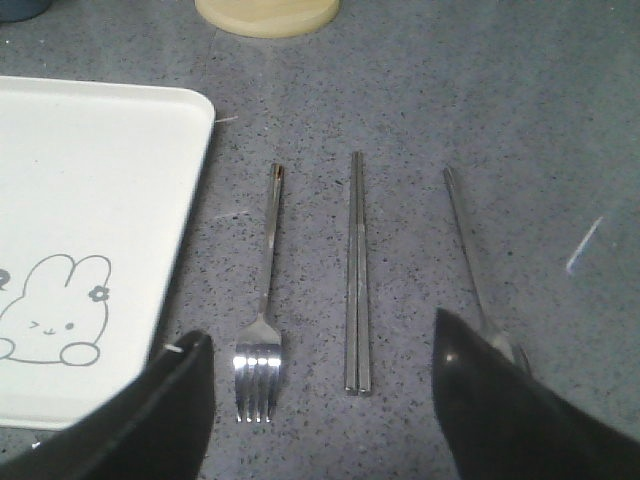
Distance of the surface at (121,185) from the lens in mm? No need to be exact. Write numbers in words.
three hundred forty-five millimetres
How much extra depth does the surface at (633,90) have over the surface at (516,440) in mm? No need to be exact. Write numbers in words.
three hundred seventy millimetres
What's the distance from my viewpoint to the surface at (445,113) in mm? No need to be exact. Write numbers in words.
four hundred fourteen millimetres
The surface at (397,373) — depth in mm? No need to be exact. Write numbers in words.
two hundred sixty-nine millimetres
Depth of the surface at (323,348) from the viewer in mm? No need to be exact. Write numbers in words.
two hundred seventy-six millimetres
